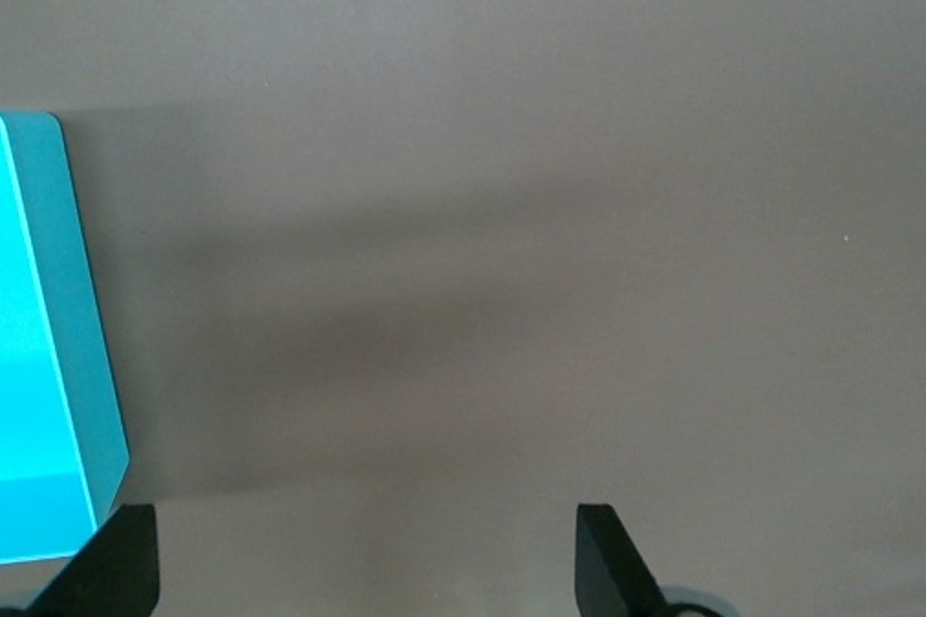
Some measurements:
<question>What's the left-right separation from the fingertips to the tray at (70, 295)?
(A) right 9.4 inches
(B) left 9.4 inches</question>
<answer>B</answer>
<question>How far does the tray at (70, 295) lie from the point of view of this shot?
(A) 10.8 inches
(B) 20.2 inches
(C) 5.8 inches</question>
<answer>B</answer>
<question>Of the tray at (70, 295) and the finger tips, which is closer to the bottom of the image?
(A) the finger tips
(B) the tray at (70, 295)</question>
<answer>A</answer>
